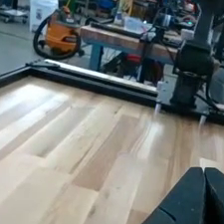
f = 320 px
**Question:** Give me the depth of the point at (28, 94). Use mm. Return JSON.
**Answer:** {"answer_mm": 687}

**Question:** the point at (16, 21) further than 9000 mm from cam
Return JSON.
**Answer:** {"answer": false}

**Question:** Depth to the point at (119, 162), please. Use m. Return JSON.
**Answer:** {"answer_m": 0.495}

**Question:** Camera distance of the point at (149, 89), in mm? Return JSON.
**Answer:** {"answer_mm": 807}

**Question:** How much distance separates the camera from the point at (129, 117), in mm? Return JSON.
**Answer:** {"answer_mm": 663}

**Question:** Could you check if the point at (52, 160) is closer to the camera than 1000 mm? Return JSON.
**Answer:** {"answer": true}

